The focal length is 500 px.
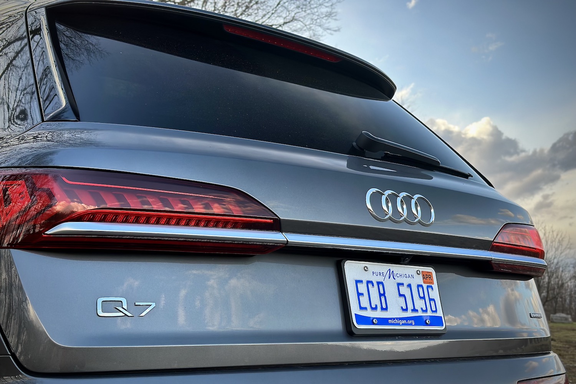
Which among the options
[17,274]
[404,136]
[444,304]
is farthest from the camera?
[404,136]

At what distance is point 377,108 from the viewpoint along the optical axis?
2.08 m

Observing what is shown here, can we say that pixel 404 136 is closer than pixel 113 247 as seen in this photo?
No

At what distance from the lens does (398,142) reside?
1945 mm

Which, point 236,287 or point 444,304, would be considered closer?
point 236,287

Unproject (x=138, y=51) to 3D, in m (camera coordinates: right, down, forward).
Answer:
(-0.48, -0.45, 1.59)

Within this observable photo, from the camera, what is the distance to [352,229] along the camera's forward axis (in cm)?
144

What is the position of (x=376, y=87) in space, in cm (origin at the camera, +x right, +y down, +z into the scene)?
(39, -46, 219)

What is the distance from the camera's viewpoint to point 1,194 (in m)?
1.17

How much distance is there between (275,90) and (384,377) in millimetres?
993

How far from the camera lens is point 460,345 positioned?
1600 millimetres

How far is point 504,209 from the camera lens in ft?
6.15

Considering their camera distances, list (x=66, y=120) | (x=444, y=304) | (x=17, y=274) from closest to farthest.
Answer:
(x=17, y=274), (x=66, y=120), (x=444, y=304)

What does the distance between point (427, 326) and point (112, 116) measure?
112 centimetres

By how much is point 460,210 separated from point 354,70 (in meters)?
0.75

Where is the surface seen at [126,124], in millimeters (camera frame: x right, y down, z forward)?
(-438, -183, 1343)

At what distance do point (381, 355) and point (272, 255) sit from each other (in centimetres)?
44

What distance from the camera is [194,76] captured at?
1.60 meters

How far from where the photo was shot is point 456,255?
1.66 meters

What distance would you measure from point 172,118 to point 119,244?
1.42ft

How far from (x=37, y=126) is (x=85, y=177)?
0.34 metres

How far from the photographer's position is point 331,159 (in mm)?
1560

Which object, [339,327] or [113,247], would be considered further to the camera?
[339,327]
